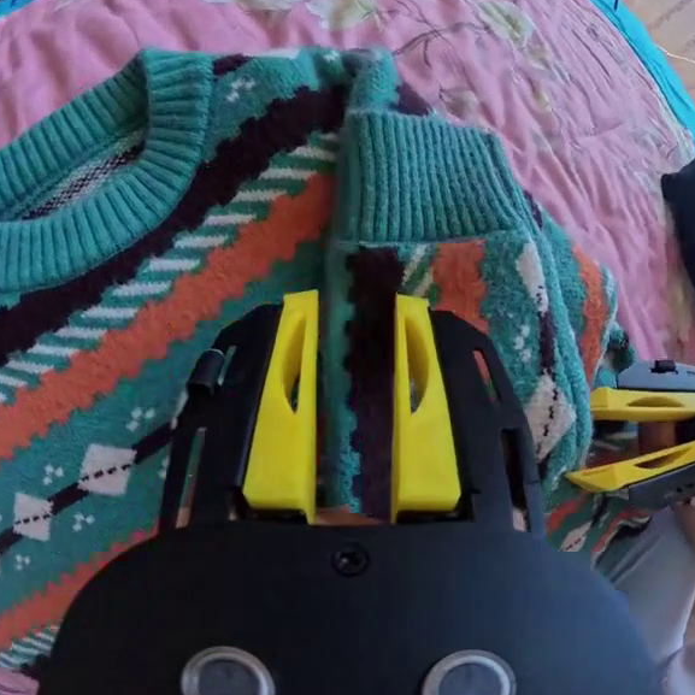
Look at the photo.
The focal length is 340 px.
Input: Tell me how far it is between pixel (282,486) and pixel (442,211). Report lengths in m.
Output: Around 0.139 meters
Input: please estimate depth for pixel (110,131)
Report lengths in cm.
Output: Around 14.8 centimeters
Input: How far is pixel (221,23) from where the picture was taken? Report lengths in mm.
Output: Around 170 millimeters
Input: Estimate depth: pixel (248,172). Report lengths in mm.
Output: Around 167 millimeters
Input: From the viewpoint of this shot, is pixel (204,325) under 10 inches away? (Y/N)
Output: Y
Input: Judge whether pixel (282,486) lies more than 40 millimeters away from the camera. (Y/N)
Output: Y
